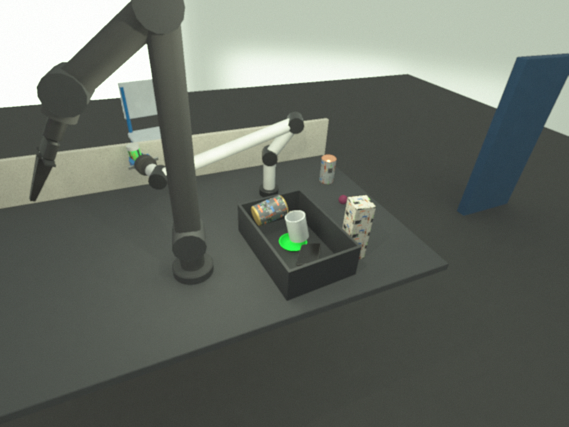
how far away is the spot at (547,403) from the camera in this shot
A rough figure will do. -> Roughly 6 ft.
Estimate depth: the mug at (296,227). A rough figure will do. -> Roughly 4 ft.
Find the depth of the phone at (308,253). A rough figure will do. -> Roughly 4 ft.
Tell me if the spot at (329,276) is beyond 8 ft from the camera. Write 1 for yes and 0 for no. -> 0
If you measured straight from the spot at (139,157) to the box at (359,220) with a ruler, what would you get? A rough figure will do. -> Roughly 3 ft.
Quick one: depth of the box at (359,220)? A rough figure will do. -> Roughly 4 ft.
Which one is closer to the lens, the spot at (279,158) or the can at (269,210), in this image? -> The can at (269,210).
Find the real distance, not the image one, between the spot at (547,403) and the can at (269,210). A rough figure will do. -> Roughly 5 ft.
